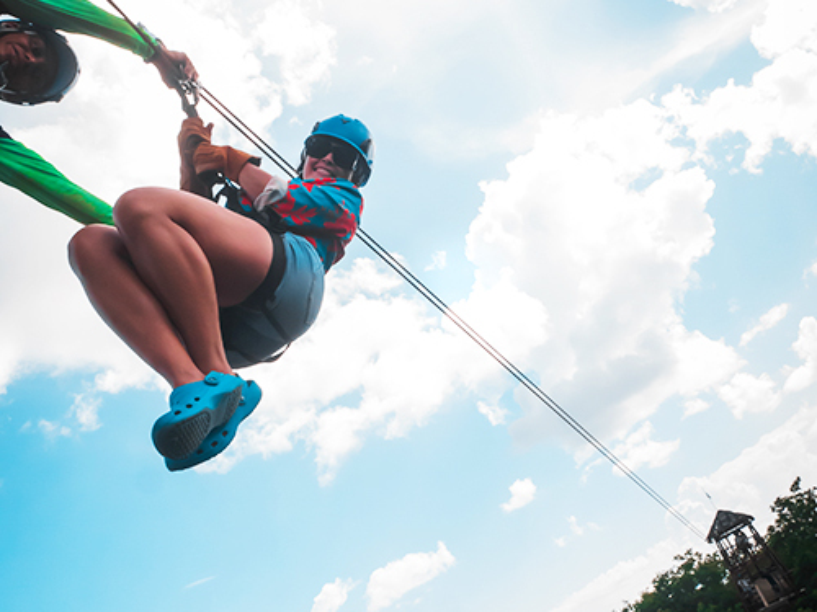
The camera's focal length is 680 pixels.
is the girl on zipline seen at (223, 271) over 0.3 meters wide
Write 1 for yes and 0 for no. 1
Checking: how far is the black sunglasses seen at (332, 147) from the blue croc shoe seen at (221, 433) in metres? 1.03 meters
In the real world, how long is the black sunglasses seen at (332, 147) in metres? 0.16 meters
